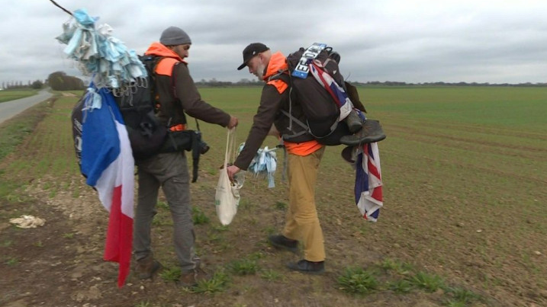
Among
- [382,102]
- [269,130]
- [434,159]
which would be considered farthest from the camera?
[382,102]

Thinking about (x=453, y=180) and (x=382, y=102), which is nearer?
(x=453, y=180)

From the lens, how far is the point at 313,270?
3.91 m

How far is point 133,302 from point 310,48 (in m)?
2.62

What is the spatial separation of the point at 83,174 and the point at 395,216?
414 cm

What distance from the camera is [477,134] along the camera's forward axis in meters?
17.1

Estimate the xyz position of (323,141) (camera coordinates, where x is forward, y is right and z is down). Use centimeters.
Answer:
(380, 45, -11)

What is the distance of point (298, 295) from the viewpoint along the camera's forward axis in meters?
3.52

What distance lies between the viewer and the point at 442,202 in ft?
21.8

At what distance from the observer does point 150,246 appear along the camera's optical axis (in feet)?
13.7

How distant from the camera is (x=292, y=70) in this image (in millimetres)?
3648

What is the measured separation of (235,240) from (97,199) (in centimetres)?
237

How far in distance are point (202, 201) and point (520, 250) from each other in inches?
157

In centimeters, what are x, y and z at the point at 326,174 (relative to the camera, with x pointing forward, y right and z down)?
(866, 108, 44)

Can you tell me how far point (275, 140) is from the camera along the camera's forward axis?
1416 cm

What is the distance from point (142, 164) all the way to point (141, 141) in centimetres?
35

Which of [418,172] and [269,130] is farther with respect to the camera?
[418,172]

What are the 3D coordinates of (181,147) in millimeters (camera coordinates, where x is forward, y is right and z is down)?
(3522, -769, -51)

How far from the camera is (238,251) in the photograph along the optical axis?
4.41 metres

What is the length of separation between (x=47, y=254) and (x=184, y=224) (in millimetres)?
1624

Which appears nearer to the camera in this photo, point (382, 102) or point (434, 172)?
point (434, 172)

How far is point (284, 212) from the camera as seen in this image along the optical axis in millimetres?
5728

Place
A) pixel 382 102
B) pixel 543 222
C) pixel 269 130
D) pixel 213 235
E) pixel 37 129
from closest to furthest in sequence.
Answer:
pixel 269 130
pixel 213 235
pixel 543 222
pixel 37 129
pixel 382 102
